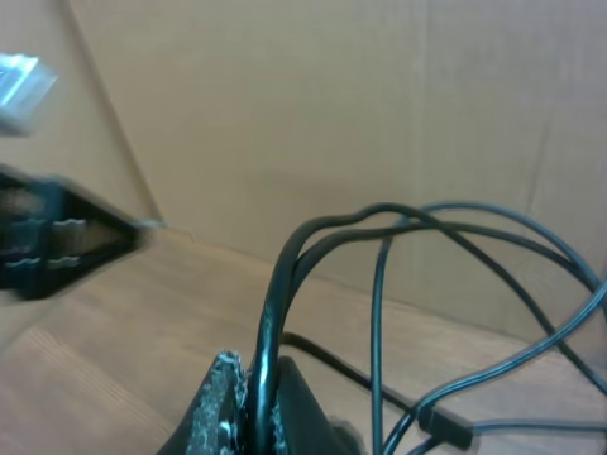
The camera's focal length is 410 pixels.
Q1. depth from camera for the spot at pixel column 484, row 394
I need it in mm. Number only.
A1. 597

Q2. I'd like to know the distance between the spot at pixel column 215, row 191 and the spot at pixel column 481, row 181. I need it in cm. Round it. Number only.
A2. 51

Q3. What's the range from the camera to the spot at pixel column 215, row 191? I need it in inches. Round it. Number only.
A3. 33

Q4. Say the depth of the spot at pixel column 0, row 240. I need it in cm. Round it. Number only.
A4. 19

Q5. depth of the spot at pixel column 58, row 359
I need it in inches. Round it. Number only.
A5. 31

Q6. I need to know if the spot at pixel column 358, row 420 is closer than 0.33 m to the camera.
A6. No

